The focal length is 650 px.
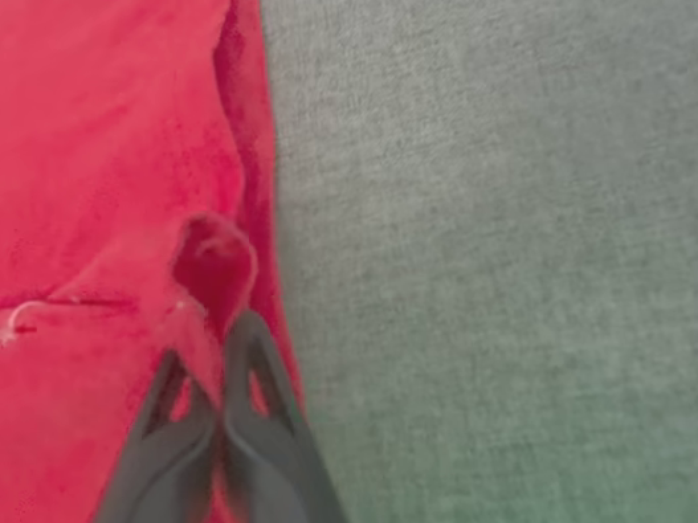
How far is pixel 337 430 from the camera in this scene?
13.6 centimetres

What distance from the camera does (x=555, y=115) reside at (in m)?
0.151

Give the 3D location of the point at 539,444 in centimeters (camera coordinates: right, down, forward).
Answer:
(3.3, 3.2, 12.8)

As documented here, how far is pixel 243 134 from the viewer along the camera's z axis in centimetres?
16.2

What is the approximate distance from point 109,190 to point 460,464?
4.24 inches

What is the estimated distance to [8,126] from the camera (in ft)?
0.628

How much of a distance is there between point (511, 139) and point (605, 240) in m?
0.029

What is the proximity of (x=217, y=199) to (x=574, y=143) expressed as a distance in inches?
3.06

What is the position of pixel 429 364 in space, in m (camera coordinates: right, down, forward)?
(0.015, 0.020, 0.137)

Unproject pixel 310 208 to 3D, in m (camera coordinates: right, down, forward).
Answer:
(-0.009, -0.012, 0.155)

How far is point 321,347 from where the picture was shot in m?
0.143

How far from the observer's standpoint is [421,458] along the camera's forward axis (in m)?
0.131

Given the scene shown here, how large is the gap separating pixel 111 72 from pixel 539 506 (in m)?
0.156

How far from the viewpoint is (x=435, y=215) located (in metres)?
0.148

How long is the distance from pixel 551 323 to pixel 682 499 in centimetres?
3.4

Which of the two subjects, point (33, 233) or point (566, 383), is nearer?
point (566, 383)

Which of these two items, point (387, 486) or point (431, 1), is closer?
point (387, 486)

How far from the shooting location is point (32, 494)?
0.462ft

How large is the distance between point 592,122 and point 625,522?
0.077 m

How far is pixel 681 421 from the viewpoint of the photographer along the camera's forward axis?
125 millimetres
